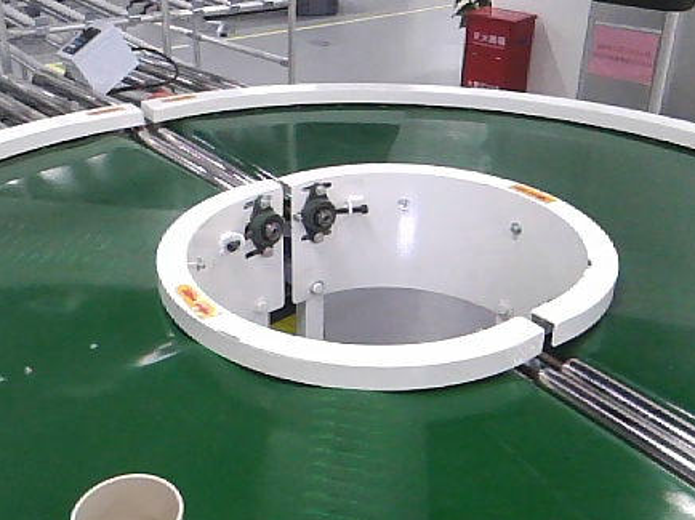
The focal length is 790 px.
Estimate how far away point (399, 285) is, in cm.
143.9
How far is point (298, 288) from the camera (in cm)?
140.2
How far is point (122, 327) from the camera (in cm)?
98.6
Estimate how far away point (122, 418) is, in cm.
82.7
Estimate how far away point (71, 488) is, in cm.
73.6
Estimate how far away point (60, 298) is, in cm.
104.5
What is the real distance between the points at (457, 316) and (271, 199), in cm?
133.8
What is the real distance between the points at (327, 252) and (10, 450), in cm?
72.7
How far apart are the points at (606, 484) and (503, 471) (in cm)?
9.5
